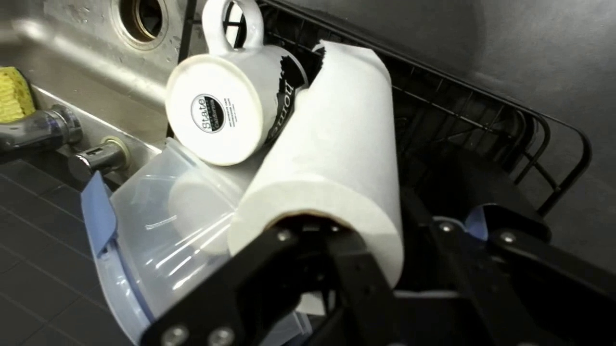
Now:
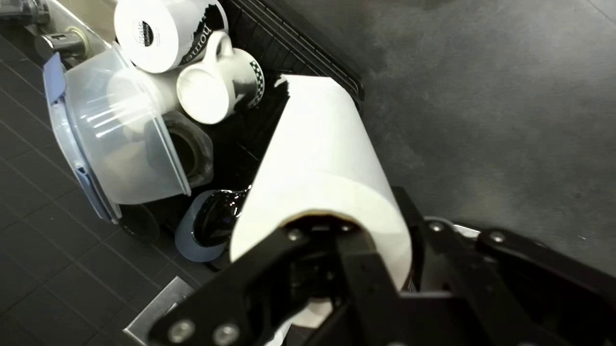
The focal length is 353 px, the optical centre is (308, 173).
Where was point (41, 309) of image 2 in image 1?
out of view
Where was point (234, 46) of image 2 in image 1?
hidden
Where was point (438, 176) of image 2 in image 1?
out of view
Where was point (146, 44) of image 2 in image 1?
[214, 127]
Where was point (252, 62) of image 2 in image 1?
hidden
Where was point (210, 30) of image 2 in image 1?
[292, 87]
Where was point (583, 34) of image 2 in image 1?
out of view
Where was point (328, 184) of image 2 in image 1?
moved
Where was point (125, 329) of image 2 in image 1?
out of view
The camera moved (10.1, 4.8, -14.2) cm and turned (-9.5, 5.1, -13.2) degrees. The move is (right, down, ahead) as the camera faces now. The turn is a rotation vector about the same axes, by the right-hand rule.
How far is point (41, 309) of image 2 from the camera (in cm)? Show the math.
Same point in image 1: out of view, so can't triangulate
Depth by eye ≈ 46.0 cm
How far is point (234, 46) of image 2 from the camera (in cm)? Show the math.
Same point in image 1: hidden, so can't triangulate
Depth by eye ≈ 48.8 cm
